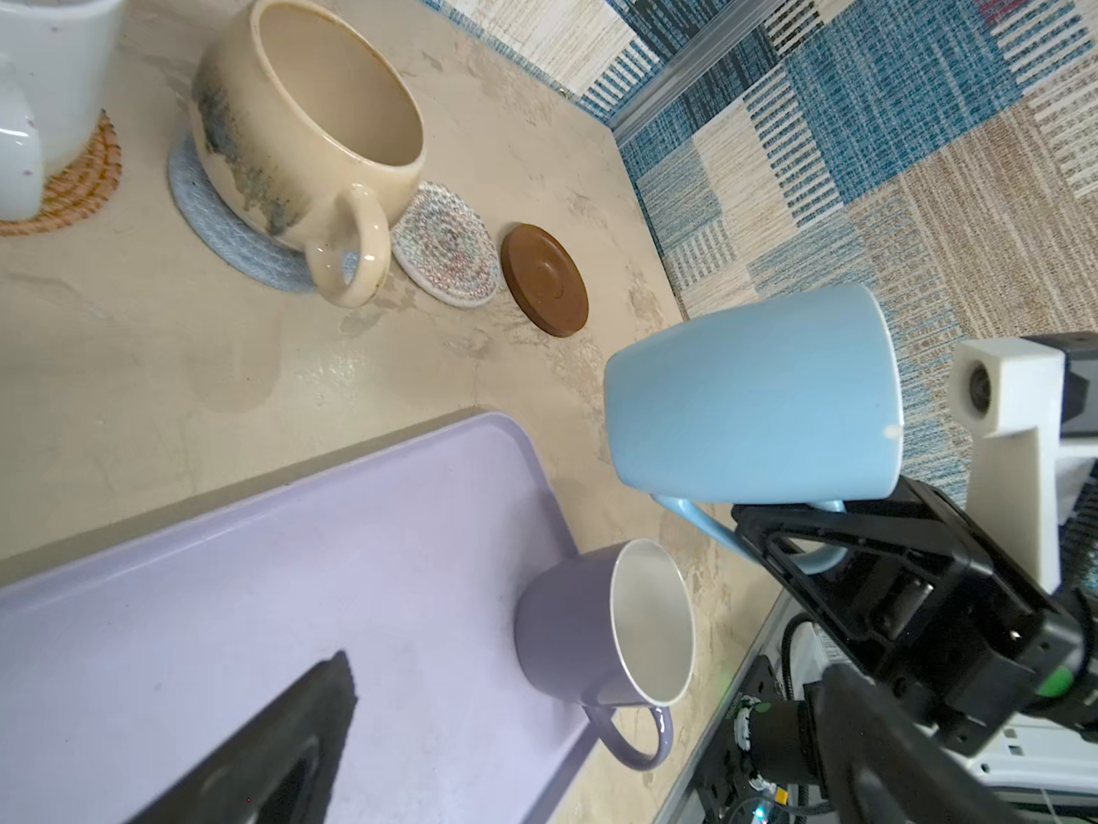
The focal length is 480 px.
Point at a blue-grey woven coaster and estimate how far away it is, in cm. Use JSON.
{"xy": [246, 248], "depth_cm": 26.2}
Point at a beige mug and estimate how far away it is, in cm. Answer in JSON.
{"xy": [307, 129], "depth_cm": 20.9}
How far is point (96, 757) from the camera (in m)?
0.167
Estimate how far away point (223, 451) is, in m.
0.227
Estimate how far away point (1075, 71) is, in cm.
50.6
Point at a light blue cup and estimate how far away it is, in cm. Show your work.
Pixel: (756, 398)
Endpoints: (613, 464), (900, 392)
Apparent span = √((900 - 613)² + (464 - 392)²) = 296 px
Real span ≈ 10.6 cm
Distance = focal length × real span / apparent span = 480 × 10.6 / 296 = 17.2 cm
